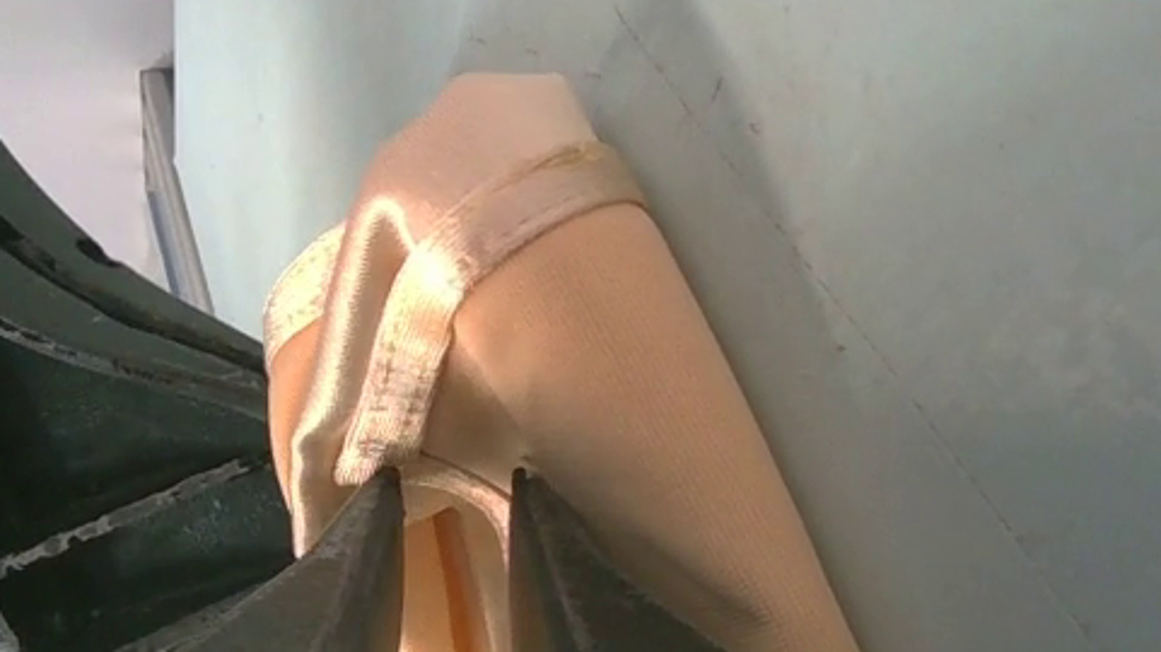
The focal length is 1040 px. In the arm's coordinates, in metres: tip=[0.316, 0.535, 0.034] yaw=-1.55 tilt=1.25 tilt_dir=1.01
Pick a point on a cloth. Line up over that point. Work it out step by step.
Cloth: at (488, 334)
Spot straight below the gripper: (557, 469)
Offset right in the image ≈ 0.027 m, after correcting for the viewing angle (in raw pixels, the point is left of the landing spot)
Offset up in the image ≈ 0.031 m
Image right, in the arm's axes = (cos(yaw), sin(yaw)) = (cos(-1.55), sin(-1.55)) = (0.021, -1.000)
Image up, in the arm's axes = (-sin(yaw), cos(yaw)) = (1.000, 0.021)
Move = offset right * image right + offset up * image up = 0.027 * (0.021, -1.000) + 0.031 * (1.000, 0.021) = (0.032, -0.026) m
Target = tip + move = (0.316, 0.535) + (0.032, -0.026) = (0.348, 0.509) m
Length of the move = sqrt(0.032^2 + (-0.026)^2) = 0.041 m
Lined up to begin with (within 0.02 m)? 0.041 >= 0.02, so no
